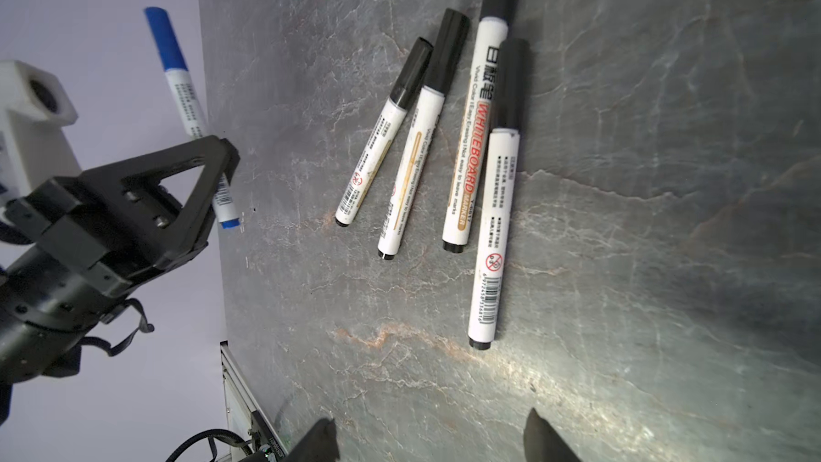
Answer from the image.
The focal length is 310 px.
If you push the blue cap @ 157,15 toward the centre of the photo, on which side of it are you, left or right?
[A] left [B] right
A

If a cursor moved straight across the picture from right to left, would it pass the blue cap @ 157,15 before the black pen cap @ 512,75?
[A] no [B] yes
A

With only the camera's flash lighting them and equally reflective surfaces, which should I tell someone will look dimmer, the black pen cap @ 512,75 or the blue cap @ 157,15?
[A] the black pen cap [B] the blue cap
B

